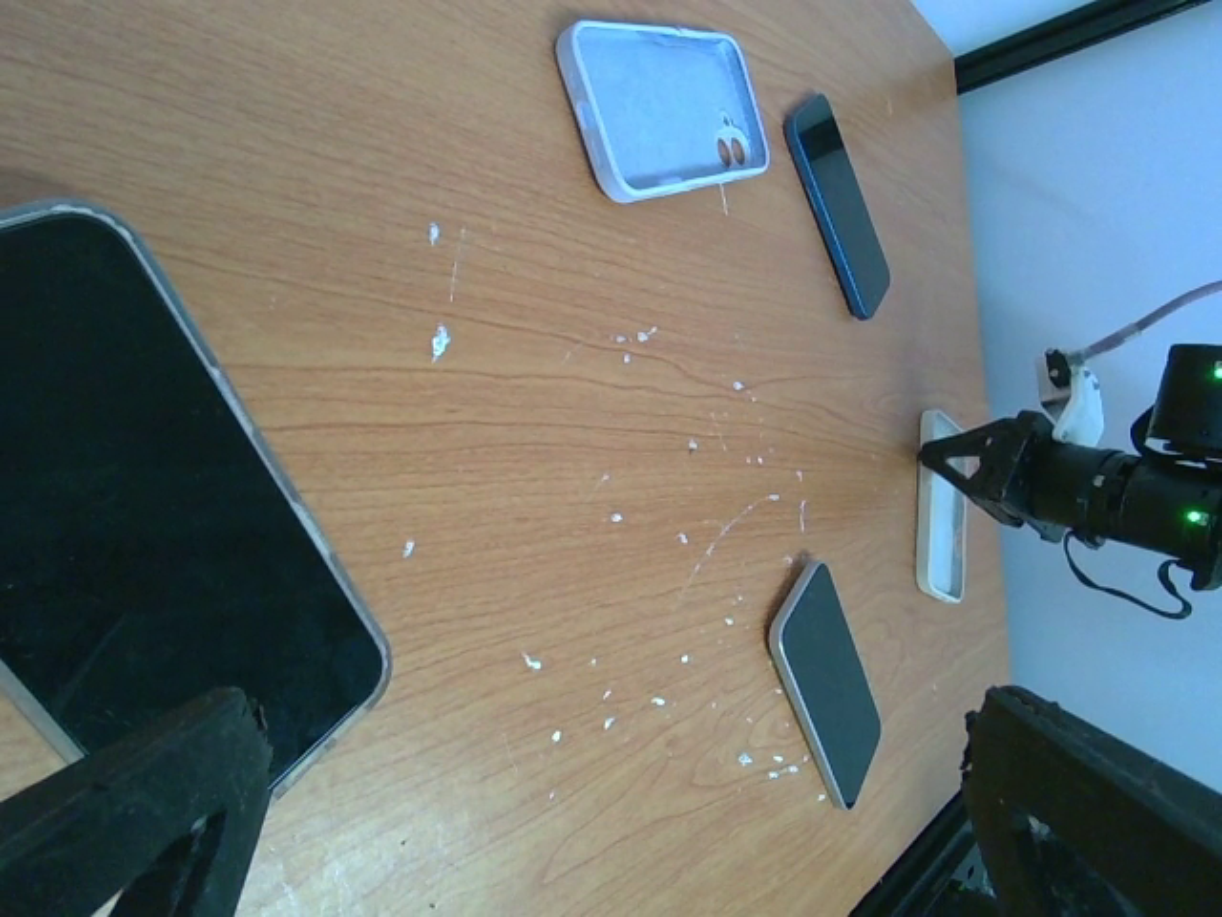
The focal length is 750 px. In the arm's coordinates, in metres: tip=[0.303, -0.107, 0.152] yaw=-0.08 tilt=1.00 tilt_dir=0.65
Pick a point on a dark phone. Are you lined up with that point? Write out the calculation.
Dark phone: pixel (167, 577)
Spot straight below the gripper: (201, 663)
Error right in the image ≈ -0.011 m
Error up in the image ≈ 0.020 m
Image right, in the arm's axes = (cos(yaw), sin(yaw)) = (cos(-0.08), sin(-0.08)) = (0.997, -0.080)
Image up, in the arm's axes = (-sin(yaw), cos(yaw)) = (0.080, 0.997)
Move = error right × image right + error up × image up = -0.011 × (0.997, -0.080) + 0.020 × (0.080, 0.997) = (-0.009, 0.021) m
Target = tip + move = (0.303, -0.107) + (-0.009, 0.021) = (0.294, -0.086) m
Length of the move = √((-0.009)² + 0.021²) = 0.023 m
Lined up (within 0.02 m)? 0.023 ≥ 0.02, so no
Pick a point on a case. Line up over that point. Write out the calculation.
Case: pixel (659, 94)
Spot straight below the gripper: (201, 663)
Error right in the image ≈ 0.188 m
Error up in the image ≈ 0.254 m
Image right, in the arm's axes = (cos(yaw), sin(yaw)) = (cos(-0.08), sin(-0.08)) = (0.997, -0.080)
Image up, in the arm's axes = (-sin(yaw), cos(yaw)) = (0.080, 0.997)
Move = error right × image right + error up × image up = 0.188 × (0.997, -0.080) + 0.254 × (0.080, 0.997) = (0.208, 0.238) m
Target = tip + move = (0.303, -0.107) + (0.208, 0.238) = (0.511, 0.131) m
Length of the move = √(0.208² + 0.238²) = 0.316 m
Already lined up (within 0.02 m)? 0.316 ≥ 0.02, so no
